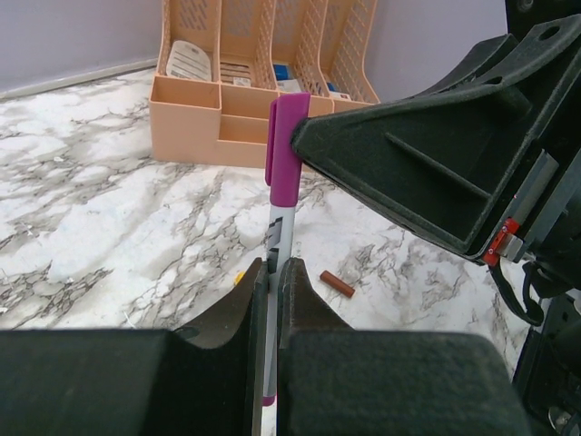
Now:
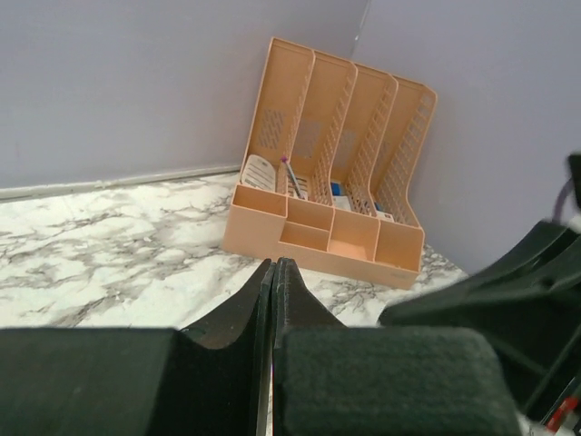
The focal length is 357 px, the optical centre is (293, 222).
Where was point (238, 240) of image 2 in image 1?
[168, 144]
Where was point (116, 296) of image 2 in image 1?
[28, 231]
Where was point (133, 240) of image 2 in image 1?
[41, 162]
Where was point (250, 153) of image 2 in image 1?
[173, 38]
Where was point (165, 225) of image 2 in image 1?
[79, 139]
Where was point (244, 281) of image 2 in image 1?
[185, 191]
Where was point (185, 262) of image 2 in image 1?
[110, 179]
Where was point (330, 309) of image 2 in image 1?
[287, 208]
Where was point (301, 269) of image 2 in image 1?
[251, 168]
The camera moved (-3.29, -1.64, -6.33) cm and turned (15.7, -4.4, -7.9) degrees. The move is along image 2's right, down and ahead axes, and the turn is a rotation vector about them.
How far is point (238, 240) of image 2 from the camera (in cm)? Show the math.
In image 1: (168, 144)
Lens distortion: small
Without the rotation = (168, 144) rotated by (-15.7, 4.4, 7.9) degrees = (206, 230)
Shift in x = 206 - 238 = -32 px
Pixels from centre = 206 - 293 = -87 px
Depth = (focal length * move right - pixels from centre * move ahead) / shift = (357 * (-3.29) - (-87) * (-6.33)) / (-32) = (-1174.53 - 550.71) / (-32) = -1725.24 / (-32) = 53.9 cm
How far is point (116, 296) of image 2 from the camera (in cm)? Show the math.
In image 1: (28, 231)
Lens distortion: small
Without the rotation = (28, 231) rotated by (-15.7, 4.4, 7.9) degrees = (56, 294)
Shift in x = 56 - 116 = -60 px
Pixels from centre = 56 - 293 = -237 px
Depth = (focal length * move right - pixels from centre * move ahead) / shift = (357 * (-3.29) - (-237) * (-6.33)) / (-60) = (-1174.53 - 1500.21) / (-60) = -2674.74 / (-60) = 44.6 cm
